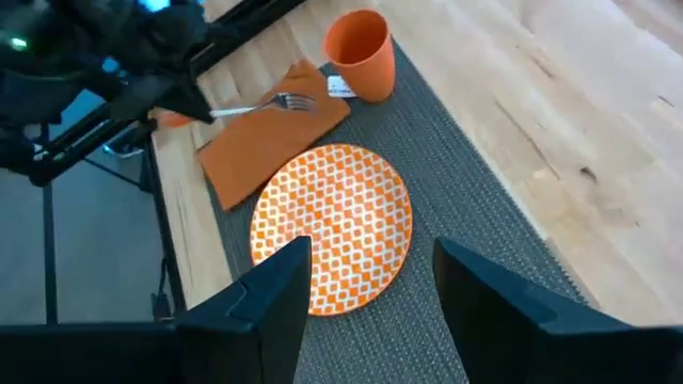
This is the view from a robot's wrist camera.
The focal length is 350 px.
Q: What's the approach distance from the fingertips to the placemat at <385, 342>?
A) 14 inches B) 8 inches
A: B
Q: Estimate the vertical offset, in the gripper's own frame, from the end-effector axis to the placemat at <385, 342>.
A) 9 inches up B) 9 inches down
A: B
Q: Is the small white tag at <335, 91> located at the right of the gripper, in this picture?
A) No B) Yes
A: A
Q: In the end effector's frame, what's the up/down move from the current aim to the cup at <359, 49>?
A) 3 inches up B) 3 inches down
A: A
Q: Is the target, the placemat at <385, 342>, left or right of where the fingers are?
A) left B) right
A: B
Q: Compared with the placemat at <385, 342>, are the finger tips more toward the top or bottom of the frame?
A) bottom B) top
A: B
